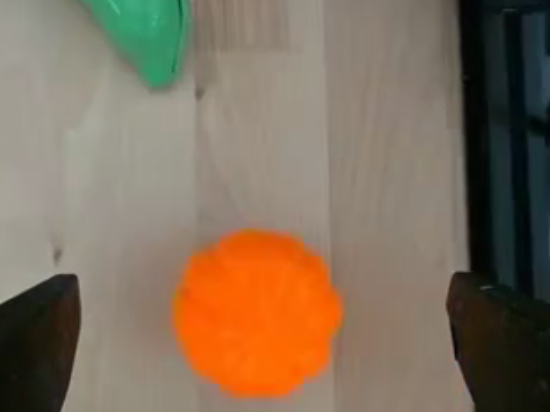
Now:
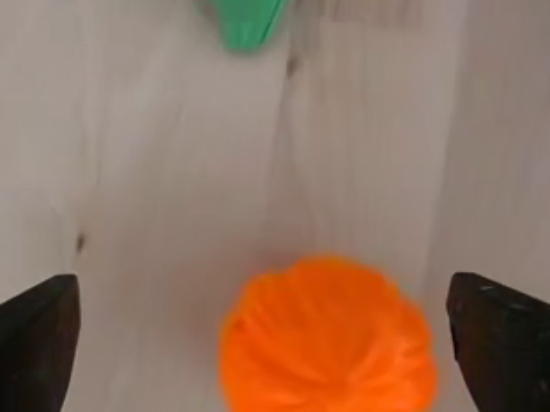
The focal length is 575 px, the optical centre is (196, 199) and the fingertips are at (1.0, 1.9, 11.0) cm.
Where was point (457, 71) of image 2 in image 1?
[324, 75]
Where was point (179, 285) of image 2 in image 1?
[140, 275]
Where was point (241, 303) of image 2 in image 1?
[186, 276]
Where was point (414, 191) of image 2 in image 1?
[309, 172]
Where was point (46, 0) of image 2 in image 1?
[2, 72]
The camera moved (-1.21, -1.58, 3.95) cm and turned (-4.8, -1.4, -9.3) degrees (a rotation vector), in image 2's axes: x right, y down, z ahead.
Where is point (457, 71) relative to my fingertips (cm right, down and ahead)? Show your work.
In image 1: (324, 75)
Lens distortion: small
Corrected for the turn = (324, 75) rotated by (4.8, 1.4, 9.3) degrees = (364, 47)
Parallax in x = 364 - 457 = -93 px
Pixels from centre = 364 - 196 = 168 px
Depth = (focal length · move right - pixels from centre · move ahead) / parallax = (575 · (-1.21) - 168 · 3.95) / (-93) = (-695.75 - 663.6) / (-93) = -1359.35 / (-93) = 14.6 cm
Right of the camera = (x - centre x) · depth / focal length = (457 - 196) · 14.6 / 575 = 6.6 cm
Down from the camera = (y - centre y) · depth / focal length = (71 - 199) · 14.6 / 575 = -3.3 cm
Offset = (right, down, depth) - fingertips = (6.6, -3.3, 14.6) - (1.0, 1.9, 11.0) = (5.6, -5.2, 3.6) cm
Would the fingertips close on that exact spot? no
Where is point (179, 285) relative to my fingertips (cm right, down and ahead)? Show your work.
In image 1: (140, 275)
Lens distortion: small
Corrected for the turn = (140, 275) rotated by (4.8, 1.4, 9.3) degrees = (147, 218)
Parallax in y = 218 - 285 = -67 px
Pixels from centre = 218 - 199 = 19 px
Depth = (focal length · move down - pixels from centre · move ahead) / parallax = (575 · (-1.58) - 19 · 3.95) / (-67) = (-908.5 - 75.05) / (-67) = -983.55 / (-67) = 14.7 cm
Right of the camera = (x - centre x) · depth / focal length = (179 - 196) · 14.7 / 575 = -0.4 cm
Down from the camera = (y - centre y) · depth / focal length = (285 - 199) · 14.7 / 575 = 2.2 cm
Offset = (right, down, depth) - fingertips = (-0.4, 2.2, 14.7) - (1.0, 1.9, 11.0) = (-1.4, 0.3, 3.7) cm
Would the fingertips close on that exact spot? no
